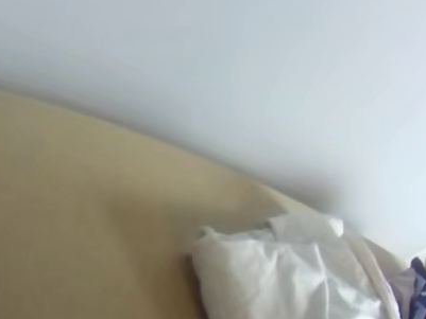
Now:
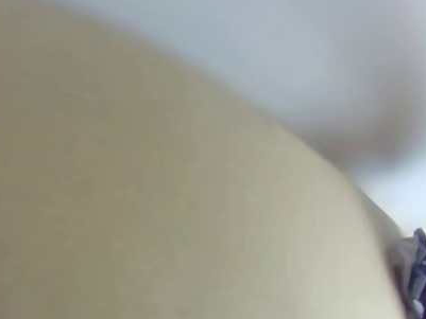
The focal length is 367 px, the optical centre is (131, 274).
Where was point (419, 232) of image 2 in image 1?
[415, 262]
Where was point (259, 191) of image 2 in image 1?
hidden
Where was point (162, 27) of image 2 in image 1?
[138, 99]
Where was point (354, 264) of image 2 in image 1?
hidden
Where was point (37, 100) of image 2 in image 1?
[17, 214]
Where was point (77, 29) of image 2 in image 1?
[51, 123]
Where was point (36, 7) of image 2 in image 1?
[10, 104]
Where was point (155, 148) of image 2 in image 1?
[135, 246]
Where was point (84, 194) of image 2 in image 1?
[69, 308]
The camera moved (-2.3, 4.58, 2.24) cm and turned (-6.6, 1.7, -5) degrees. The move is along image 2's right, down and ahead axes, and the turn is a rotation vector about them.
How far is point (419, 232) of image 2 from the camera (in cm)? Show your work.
In image 1: (415, 262)
Lens distortion: too large to triangulate
Estimated depth ≈ 61.9 cm
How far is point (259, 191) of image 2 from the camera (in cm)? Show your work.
In image 1: hidden, so can't triangulate
Estimated depth ≈ 37.8 cm
